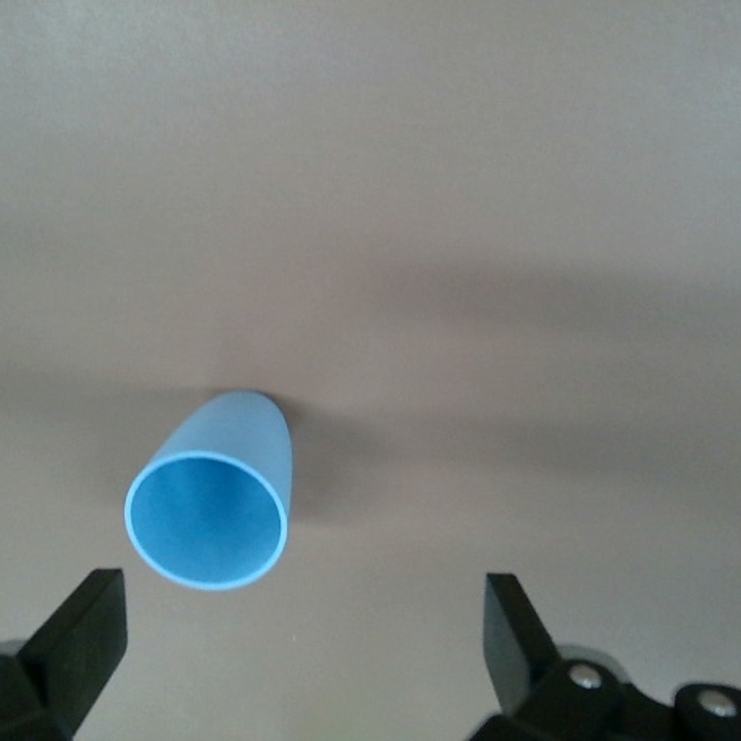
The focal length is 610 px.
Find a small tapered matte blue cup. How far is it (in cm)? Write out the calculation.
Pixel: (208, 505)
Endpoints: (208, 402), (208, 588)
Apparent span = 588 - 402 = 186 px
Physical span ≈ 9.9 cm
Distance = focal length × physical span / apparent span = 610 × 9.9 / 186 = 32.5 cm
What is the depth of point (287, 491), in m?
0.309
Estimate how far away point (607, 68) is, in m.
0.314
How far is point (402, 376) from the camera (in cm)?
37.6
